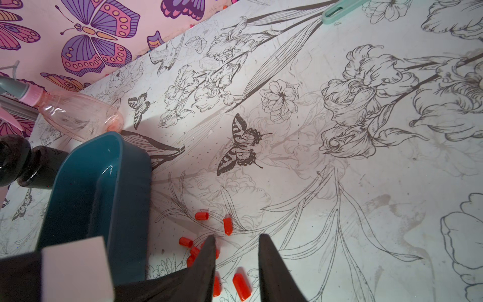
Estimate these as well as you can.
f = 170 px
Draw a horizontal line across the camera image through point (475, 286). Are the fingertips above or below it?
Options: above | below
above
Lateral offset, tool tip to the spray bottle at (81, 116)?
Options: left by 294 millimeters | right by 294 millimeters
left by 294 millimeters
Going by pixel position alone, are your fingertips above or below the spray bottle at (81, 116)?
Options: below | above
below
